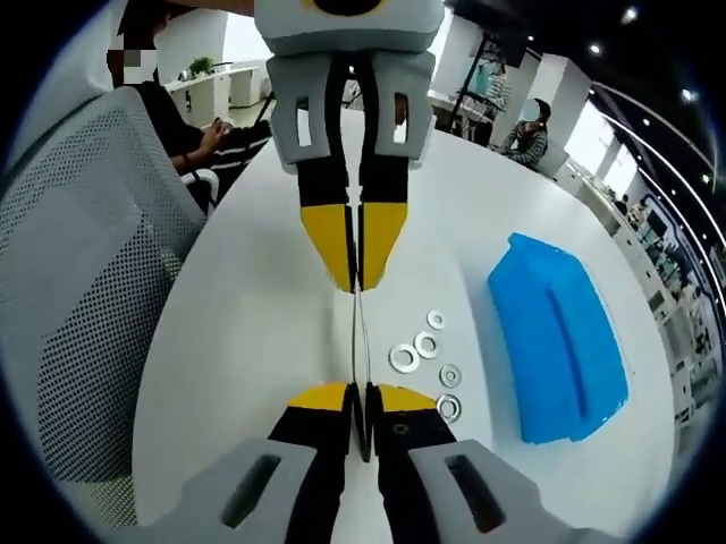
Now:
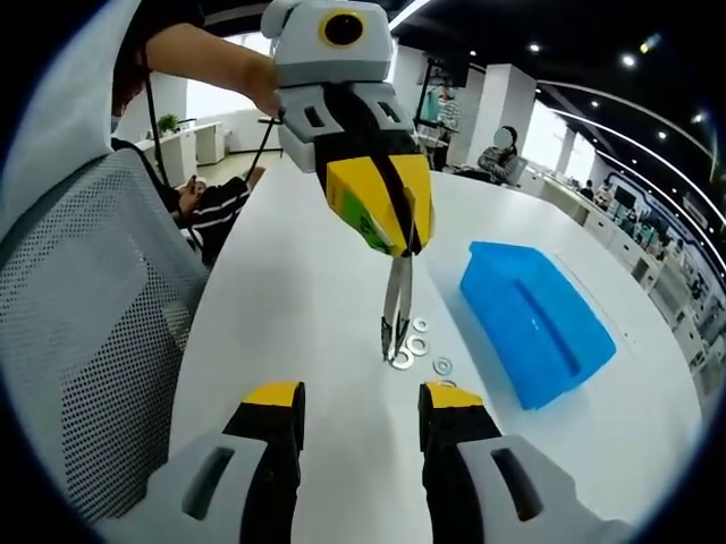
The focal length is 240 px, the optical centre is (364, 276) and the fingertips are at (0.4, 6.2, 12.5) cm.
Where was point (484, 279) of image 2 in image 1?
[517, 279]
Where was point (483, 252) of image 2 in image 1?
[523, 247]
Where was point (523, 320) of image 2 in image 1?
[547, 336]
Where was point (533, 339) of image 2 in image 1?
[552, 362]
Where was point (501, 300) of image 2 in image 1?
[529, 308]
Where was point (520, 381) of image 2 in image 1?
[527, 409]
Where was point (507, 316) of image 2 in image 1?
[531, 329]
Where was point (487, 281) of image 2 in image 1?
[518, 282]
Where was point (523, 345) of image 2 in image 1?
[540, 367]
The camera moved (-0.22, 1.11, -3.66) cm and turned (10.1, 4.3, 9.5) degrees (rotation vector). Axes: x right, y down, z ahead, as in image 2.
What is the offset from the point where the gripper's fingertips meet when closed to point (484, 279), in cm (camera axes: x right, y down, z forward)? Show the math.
Same point in image 1: (517, 279)
Lens distortion: too large to triangulate
Estimated depth ≈ 20.2 cm
Right of the camera ≈ 11.2 cm
Down from the camera ≈ 0.2 cm
Offset = (right, down, depth) - fingertips = (11.2, 0.2, 20.2) - (0.4, 6.2, 12.5) = (10.8, -6.0, 7.7) cm
Between the fingers? no
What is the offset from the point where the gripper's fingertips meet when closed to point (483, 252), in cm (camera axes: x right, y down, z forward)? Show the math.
Same point in image 1: (523, 247)
Lens distortion: too large to triangulate
Estimated depth ≈ 22.5 cm
Right of the camera ≈ 12.4 cm
Down from the camera ≈ -2.6 cm
Offset = (right, down, depth) - fingertips = (12.4, -2.6, 22.5) - (0.4, 6.2, 12.5) = (12.0, -8.8, 10.0) cm
Between the fingers? no
